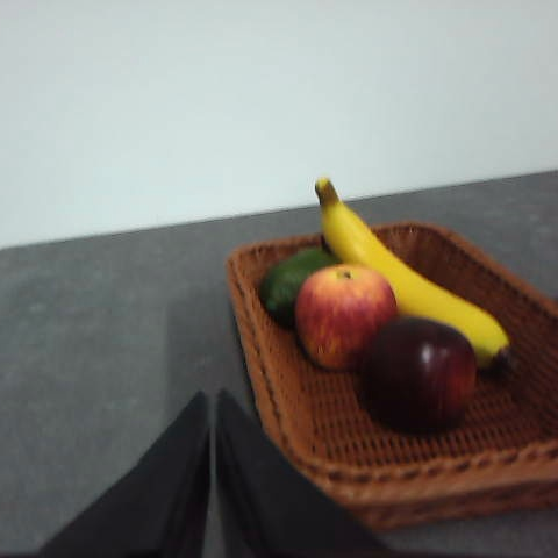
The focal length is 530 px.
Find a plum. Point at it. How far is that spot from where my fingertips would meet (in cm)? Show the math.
Where the fingertips would meet: pixel (217, 406), depth ≈ 12.3 cm
Plum: pixel (420, 373), depth ≈ 28.5 cm
Ahead = object depth − fingertip depth = 28.5 − 12.3 = 16.2 cm
Right of the fingertips ≈ 11.0 cm
Down from the fingertips ≈ 2.1 cm
Distance = √(ahead² + right² + down²) = √(16.2² + 11.0² + 2.1²) = 19.7 cm
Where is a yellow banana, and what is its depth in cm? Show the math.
Position in the image: (403, 280)
Opposite edges: (320, 209), (497, 357)
Apparent span = √((497 − 320)² + (357 − 209)²) = 231 px
True span ≈ 17.8 cm
Distance from the camera = focal length × true span ÷ apparent span = 530 × 17.8 ÷ 231 = 40.8 cm
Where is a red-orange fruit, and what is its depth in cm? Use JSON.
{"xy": [345, 315], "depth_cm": 34.1}
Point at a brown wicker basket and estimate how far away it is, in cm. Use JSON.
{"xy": [321, 437], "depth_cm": 31.6}
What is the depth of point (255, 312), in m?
0.374
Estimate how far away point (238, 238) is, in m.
0.672
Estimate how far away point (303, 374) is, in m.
0.373
